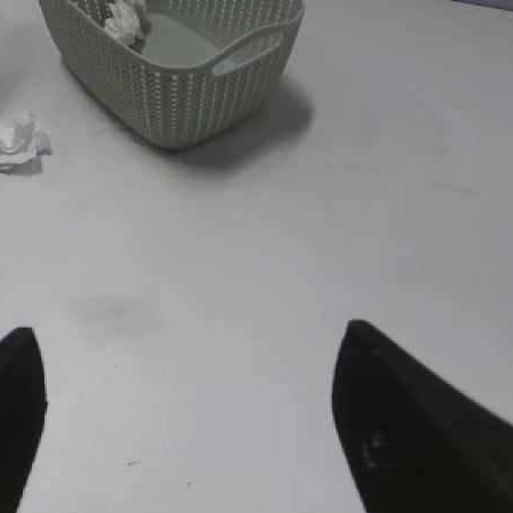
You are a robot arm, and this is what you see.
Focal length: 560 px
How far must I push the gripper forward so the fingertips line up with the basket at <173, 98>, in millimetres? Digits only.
295
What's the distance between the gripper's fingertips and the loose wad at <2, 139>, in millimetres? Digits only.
359
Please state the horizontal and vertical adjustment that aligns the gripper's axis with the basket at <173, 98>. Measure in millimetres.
8 left; 11 up
